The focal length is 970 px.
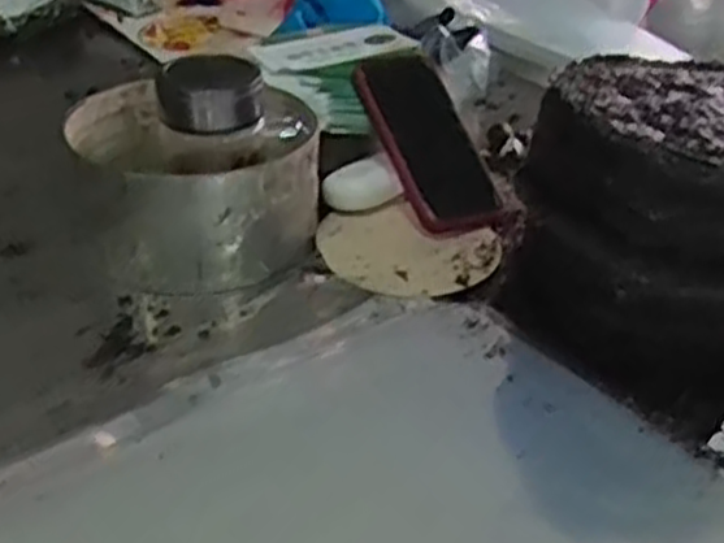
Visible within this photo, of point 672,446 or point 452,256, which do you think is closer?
point 672,446

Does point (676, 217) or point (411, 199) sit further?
point (411, 199)

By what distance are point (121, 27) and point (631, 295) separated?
2.721 feet

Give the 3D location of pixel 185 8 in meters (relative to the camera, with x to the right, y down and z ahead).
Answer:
(-0.230, -0.343, 1.280)

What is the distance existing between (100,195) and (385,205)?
234mm

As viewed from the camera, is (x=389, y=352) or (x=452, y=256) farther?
(x=452, y=256)

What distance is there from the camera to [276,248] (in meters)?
0.740

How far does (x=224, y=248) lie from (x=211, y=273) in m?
0.024

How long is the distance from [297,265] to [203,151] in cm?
11.7

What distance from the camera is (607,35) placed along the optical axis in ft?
4.571

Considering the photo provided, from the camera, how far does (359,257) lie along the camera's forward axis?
74.2 cm

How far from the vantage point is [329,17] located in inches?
42.40

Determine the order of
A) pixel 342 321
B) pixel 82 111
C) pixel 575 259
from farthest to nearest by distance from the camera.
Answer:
pixel 82 111, pixel 342 321, pixel 575 259

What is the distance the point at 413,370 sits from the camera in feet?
2.056

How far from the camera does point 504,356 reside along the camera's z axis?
63.1 cm

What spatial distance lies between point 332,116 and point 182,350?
0.854ft

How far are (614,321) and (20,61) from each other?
82.4cm

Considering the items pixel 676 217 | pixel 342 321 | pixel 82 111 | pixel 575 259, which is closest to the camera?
pixel 676 217

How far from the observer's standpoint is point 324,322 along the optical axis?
69.1cm

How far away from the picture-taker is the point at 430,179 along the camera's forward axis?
795 mm

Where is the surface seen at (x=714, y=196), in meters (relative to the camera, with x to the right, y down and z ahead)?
(0.197, -0.042, 0.539)

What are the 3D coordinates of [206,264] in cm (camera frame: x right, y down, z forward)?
(-11.4, -0.5, 71.8)

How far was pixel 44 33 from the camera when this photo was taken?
123.5cm
